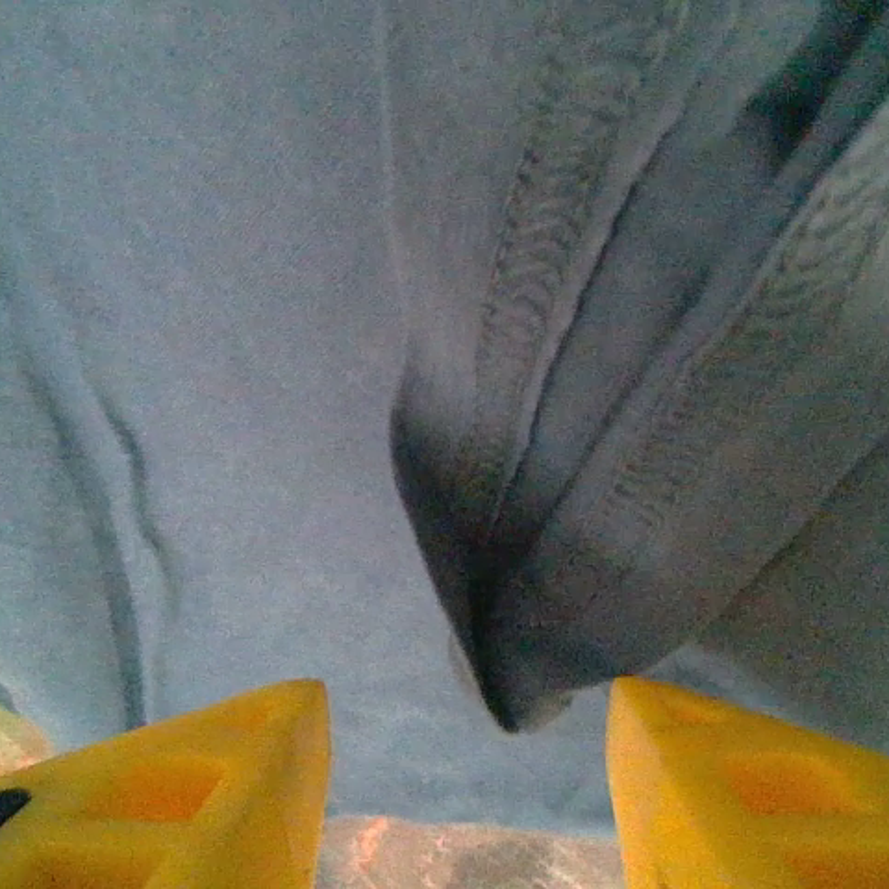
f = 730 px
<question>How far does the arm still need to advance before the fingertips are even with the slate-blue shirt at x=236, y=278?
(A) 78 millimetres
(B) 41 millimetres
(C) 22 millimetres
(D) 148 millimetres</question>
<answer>B</answer>
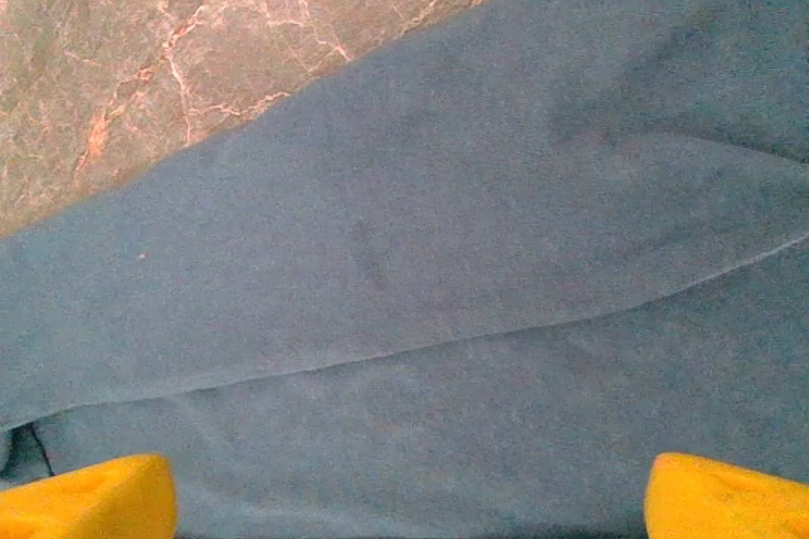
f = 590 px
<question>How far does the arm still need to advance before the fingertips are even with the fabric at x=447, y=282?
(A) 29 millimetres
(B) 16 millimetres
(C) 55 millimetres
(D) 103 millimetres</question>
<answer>D</answer>
